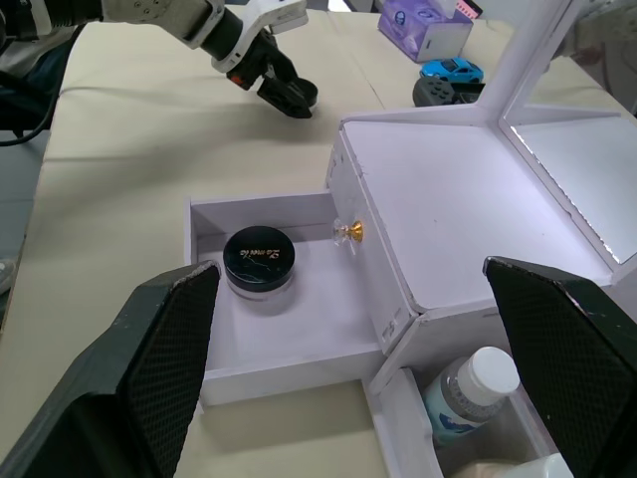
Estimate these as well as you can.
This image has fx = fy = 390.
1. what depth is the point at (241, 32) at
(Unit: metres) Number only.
0.394
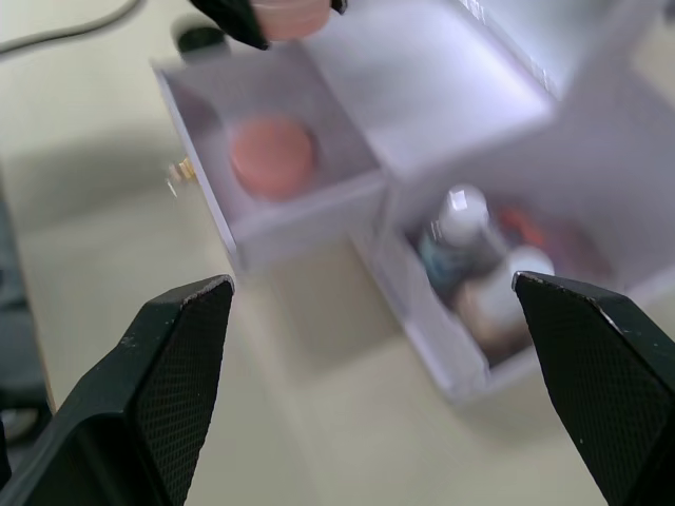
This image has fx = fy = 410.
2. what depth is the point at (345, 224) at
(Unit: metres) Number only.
0.261
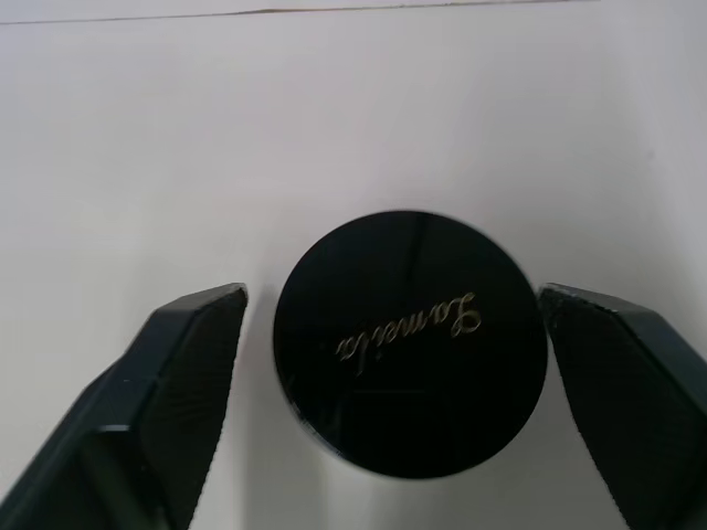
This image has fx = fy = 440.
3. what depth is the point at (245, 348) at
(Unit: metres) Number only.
0.100
